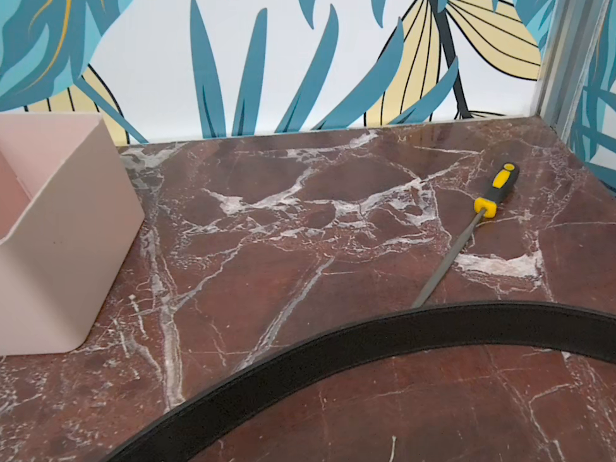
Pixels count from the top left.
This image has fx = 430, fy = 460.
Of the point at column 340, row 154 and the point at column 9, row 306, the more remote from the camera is the point at column 340, row 154.
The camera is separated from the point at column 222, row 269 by 0.295m.
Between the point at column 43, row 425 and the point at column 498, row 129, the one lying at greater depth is the point at column 498, row 129.
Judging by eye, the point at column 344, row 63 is 0.432m from the camera.
